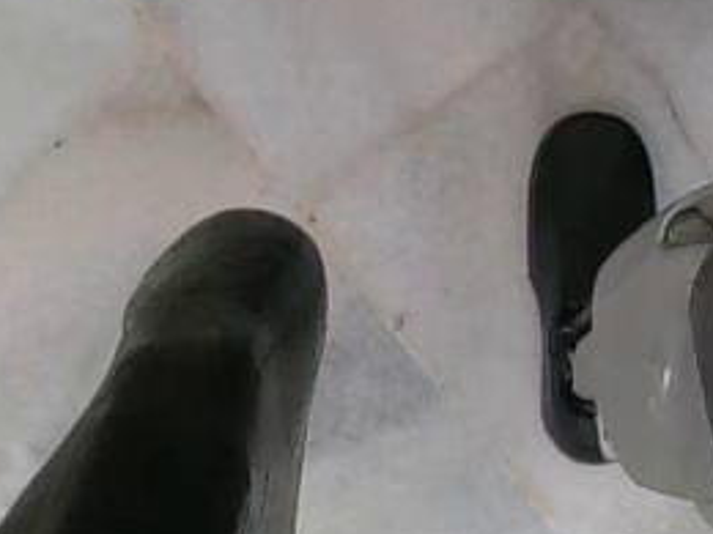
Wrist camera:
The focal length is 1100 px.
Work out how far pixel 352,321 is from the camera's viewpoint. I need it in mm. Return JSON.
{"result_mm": 637}
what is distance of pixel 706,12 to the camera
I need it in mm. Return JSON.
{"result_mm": 597}
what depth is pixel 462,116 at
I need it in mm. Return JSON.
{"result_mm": 617}
